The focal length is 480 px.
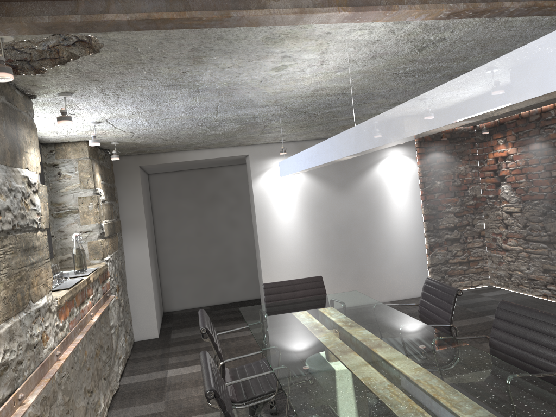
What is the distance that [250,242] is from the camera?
7.21 m

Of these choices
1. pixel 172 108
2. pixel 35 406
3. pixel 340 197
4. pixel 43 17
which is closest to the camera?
pixel 43 17

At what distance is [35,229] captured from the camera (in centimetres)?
238

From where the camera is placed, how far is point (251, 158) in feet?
19.1

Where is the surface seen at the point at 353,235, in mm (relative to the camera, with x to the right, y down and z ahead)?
(950, 346, 6081)

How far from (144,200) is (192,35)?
4183 mm

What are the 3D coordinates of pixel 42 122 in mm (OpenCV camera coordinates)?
(-1580, -578, 3231)

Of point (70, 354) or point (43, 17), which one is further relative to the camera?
point (70, 354)

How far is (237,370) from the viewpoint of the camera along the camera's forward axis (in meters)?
3.03

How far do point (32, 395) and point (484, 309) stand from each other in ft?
14.9

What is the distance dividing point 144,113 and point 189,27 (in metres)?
1.82

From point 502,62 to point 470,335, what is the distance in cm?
399

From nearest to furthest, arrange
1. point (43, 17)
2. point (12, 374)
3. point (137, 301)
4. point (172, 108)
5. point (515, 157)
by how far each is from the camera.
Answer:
point (43, 17) → point (12, 374) → point (172, 108) → point (515, 157) → point (137, 301)

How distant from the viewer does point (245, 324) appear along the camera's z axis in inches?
228

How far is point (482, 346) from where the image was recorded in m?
4.20

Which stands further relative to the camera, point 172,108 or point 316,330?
point 172,108

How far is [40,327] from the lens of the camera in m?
2.29

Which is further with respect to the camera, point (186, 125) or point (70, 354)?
point (186, 125)

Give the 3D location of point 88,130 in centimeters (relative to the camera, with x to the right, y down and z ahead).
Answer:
(-145, -60, 369)

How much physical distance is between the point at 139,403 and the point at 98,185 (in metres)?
1.90

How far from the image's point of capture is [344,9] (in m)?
1.58

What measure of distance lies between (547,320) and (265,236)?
3972 mm

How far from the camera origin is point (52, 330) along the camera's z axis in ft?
8.07
